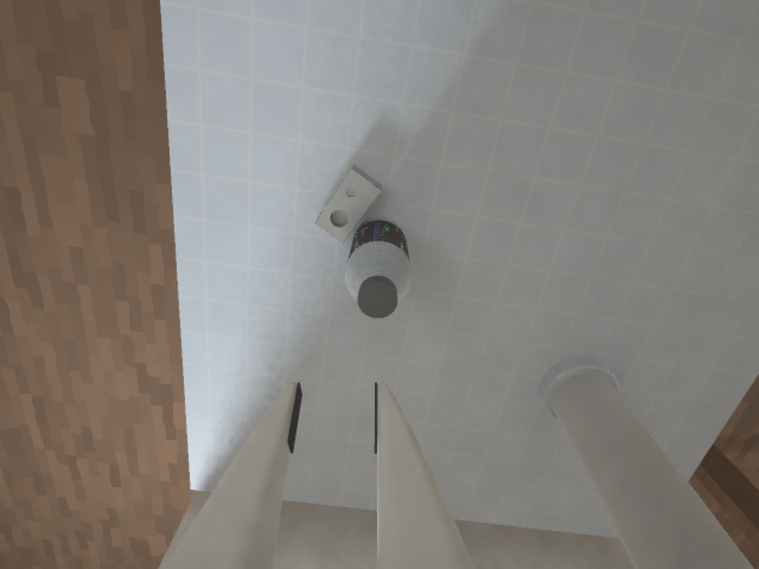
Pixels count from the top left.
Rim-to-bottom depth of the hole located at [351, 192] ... 0.5 cm
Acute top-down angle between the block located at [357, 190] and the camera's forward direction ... 35°
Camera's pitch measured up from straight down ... 24°
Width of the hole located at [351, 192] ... 1.0 cm
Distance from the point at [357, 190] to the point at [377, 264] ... 10.1 cm
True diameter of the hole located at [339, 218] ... 1.7 cm
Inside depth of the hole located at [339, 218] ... 1.3 cm
